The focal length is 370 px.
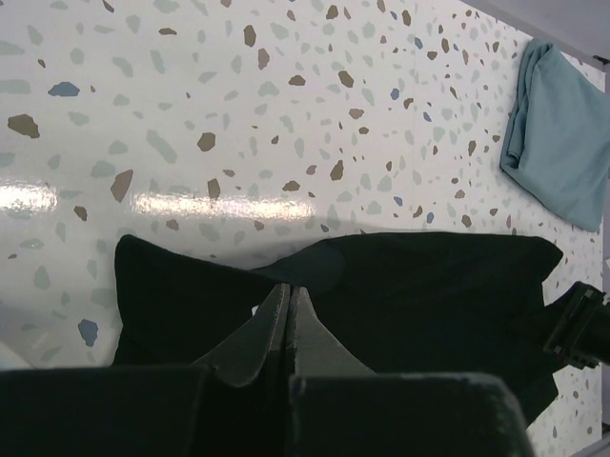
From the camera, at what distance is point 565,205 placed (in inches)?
23.00

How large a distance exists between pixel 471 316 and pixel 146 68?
47.2 centimetres

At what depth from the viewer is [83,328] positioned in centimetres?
28.1

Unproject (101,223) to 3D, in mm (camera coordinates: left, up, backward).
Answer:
(163, 6, -287)

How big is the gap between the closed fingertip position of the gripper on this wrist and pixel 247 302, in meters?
0.180

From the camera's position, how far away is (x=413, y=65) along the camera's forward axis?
45.4 centimetres

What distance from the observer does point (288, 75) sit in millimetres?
369

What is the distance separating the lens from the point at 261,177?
354mm

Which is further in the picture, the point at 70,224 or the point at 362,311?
the point at 362,311

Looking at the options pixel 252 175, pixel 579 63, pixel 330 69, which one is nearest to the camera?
pixel 252 175

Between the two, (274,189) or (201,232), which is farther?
(274,189)

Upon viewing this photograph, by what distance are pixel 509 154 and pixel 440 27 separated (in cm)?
20.2

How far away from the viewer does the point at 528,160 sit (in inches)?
20.46

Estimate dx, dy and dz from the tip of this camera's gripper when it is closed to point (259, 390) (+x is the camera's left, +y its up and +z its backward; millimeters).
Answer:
(-1, 1, 93)

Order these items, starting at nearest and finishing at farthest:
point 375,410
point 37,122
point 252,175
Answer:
point 375,410, point 37,122, point 252,175

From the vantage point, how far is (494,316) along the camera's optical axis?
1.697 ft

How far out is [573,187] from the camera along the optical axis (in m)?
0.584

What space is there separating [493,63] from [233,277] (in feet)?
1.603

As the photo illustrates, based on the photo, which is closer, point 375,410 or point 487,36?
point 375,410

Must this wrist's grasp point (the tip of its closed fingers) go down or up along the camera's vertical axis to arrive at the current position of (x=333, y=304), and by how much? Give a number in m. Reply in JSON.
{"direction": "down", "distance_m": 0.052}

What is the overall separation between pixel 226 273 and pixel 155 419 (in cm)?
28.5

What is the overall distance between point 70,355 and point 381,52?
1.406ft

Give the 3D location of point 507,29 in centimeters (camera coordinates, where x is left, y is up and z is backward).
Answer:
(-29.5, 30.3, -55.1)

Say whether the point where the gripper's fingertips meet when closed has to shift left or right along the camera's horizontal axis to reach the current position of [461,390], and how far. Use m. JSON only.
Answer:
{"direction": "right", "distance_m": 0.021}

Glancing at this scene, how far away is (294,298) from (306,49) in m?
0.328

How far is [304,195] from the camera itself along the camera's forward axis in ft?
1.239

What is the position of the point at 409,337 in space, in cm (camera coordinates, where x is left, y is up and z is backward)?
(-11.7, -12.6, -44.2)
